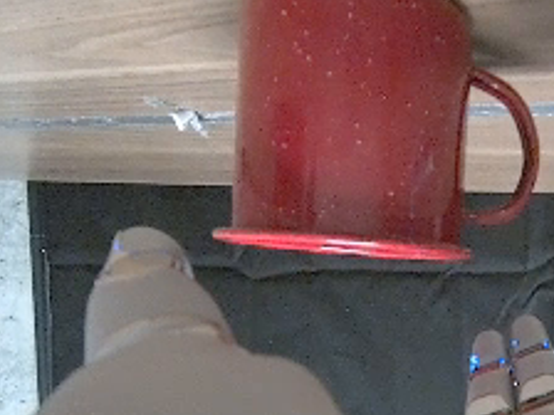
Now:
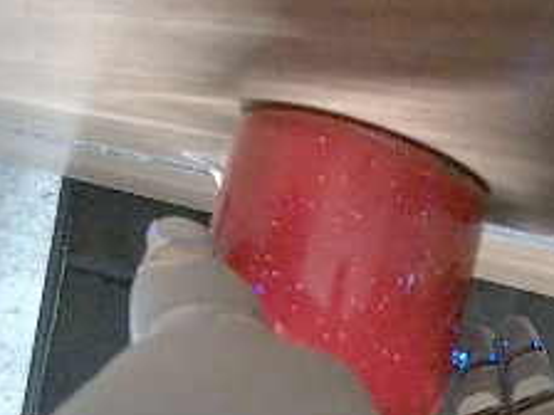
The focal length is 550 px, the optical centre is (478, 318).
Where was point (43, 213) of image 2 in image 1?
[16, 222]
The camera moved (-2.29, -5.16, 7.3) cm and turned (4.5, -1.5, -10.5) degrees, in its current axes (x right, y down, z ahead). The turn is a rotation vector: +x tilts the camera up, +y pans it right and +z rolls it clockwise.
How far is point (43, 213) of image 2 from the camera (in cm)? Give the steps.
Same point in image 1: (16, 222)
Lens distortion: small, but non-square pixels can throw off triangulation
Depth by eye ≈ 78.3 cm
